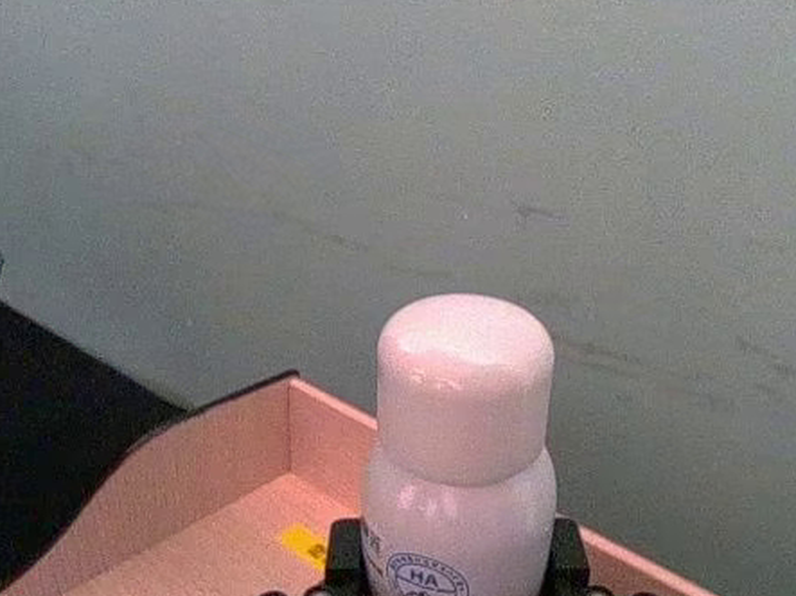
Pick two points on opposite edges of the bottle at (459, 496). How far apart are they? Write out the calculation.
Real span ≈ 3.7 cm
Endpoints: (363, 496), (554, 496)
Apparent span = 554 - 363 = 191 px
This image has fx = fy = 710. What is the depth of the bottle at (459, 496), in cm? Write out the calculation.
Depth = focal length * real span / apparent span = 710 * 3.7 / 191 = 13.8 cm
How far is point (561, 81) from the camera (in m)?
0.30
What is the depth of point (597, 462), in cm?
35.0
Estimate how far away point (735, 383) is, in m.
0.30
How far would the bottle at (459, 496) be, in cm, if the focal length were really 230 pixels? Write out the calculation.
Depth = focal length * real span / apparent span = 230 * 3.7 / 191 = 4.5 cm
